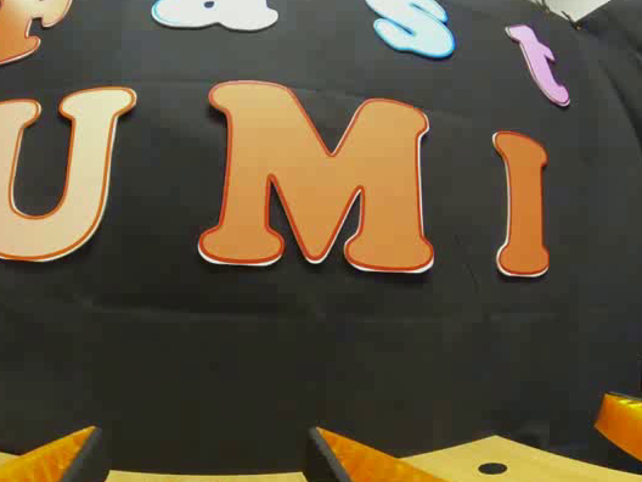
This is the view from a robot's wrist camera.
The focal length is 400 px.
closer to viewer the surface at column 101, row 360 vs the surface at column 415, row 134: surface at column 101, row 360
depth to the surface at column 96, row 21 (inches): 20.8
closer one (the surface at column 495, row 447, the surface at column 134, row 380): surface at column 134, row 380
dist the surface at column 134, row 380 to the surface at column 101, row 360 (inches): 2.4
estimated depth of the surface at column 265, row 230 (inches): 22.1
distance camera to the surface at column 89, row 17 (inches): 20.6
